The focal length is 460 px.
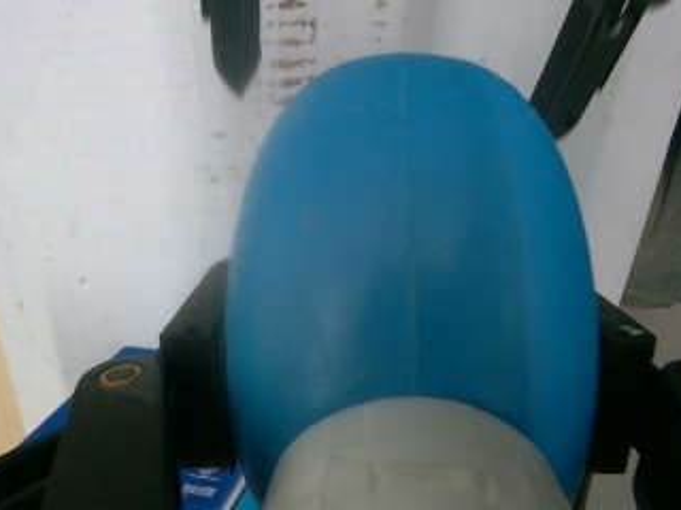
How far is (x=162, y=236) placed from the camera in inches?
13.79

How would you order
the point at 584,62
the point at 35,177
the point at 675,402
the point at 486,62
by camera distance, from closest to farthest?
the point at 675,402
the point at 584,62
the point at 486,62
the point at 35,177

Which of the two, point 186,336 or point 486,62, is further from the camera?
point 486,62

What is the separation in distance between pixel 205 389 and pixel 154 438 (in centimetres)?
1.8

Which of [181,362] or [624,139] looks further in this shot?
[624,139]

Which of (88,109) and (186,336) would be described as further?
(88,109)

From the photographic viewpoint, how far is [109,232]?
354 millimetres

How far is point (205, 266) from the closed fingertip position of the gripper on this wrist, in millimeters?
267

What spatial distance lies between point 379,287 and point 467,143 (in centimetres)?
2.8

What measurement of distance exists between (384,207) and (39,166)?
359 mm

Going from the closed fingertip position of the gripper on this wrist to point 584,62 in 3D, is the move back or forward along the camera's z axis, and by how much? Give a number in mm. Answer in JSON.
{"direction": "forward", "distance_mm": 20}

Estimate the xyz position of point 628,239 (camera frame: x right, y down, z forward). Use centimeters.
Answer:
(19.4, -1.1, 31.0)

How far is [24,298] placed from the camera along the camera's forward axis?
0.39m

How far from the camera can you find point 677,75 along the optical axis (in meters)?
0.27

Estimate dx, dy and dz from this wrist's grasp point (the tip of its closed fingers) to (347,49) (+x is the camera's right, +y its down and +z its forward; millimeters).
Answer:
(-5, -135, 172)

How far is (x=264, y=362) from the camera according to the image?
2.78 inches

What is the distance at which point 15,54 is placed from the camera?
31.1 centimetres

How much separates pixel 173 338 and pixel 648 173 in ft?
1.04

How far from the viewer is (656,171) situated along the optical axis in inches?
11.49

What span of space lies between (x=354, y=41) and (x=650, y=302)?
391 mm

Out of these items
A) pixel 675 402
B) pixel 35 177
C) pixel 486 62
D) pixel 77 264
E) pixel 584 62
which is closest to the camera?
pixel 675 402

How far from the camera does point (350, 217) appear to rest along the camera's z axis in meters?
0.07

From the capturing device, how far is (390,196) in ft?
0.23

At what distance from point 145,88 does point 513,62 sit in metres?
0.24

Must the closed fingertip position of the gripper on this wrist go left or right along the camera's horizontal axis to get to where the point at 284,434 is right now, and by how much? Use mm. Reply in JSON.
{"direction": "left", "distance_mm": 18}

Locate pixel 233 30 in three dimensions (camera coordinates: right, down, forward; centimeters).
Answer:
(-3.2, -6.7, 13.8)

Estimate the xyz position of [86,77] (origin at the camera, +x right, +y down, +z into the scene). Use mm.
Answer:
(-173, -121, 311)
